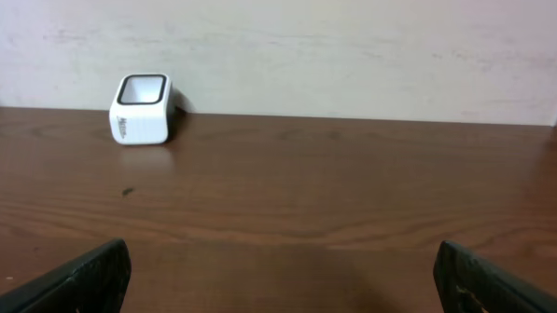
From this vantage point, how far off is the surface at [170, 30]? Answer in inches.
21.3
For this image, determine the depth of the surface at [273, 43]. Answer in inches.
21.5
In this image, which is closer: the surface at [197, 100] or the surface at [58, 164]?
surface at [58, 164]
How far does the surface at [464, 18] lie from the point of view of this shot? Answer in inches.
20.1
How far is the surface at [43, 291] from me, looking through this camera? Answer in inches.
2.7
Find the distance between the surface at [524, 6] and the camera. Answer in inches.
19.6
